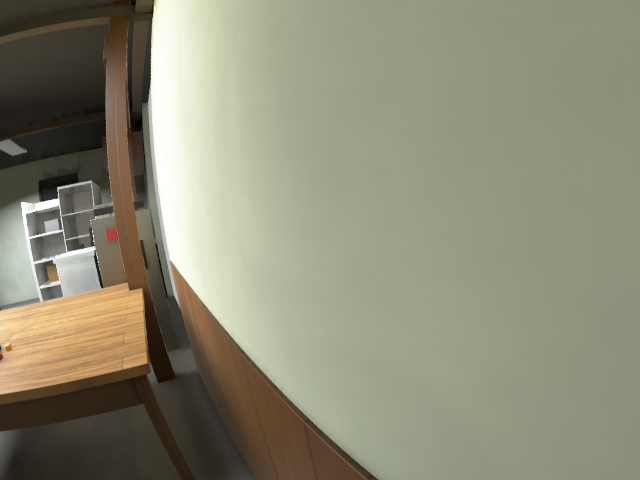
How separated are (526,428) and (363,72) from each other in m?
0.251

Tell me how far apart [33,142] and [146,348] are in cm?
565.5

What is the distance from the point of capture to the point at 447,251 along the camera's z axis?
171 mm

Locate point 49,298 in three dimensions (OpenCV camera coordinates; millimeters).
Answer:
(-5142, 1112, 4359)

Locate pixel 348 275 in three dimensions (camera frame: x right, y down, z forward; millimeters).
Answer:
(24, 29, 260)

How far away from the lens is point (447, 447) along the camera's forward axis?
188mm

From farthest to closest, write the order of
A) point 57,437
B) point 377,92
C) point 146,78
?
point 146,78 > point 57,437 > point 377,92

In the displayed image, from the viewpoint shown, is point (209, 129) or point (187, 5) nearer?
point (209, 129)

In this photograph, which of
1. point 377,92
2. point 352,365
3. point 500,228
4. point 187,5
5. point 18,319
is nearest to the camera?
point 500,228

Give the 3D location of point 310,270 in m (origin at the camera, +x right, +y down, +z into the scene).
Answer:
(-0.010, 0.031, 0.314)

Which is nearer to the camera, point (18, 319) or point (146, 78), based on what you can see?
point (18, 319)

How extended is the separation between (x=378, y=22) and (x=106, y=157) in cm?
487.1

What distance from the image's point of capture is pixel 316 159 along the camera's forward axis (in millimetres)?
267

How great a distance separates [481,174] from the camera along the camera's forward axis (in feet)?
0.468

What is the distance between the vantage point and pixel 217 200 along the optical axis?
0.582m

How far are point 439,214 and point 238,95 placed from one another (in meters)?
0.349

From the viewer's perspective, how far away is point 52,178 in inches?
192.79

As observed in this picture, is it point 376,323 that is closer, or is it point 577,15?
point 577,15

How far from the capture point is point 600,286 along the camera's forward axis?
9.7cm

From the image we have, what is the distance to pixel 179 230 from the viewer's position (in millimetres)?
1240

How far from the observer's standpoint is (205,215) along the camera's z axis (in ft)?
2.312

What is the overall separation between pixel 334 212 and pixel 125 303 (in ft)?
5.988

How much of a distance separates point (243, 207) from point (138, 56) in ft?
10.171
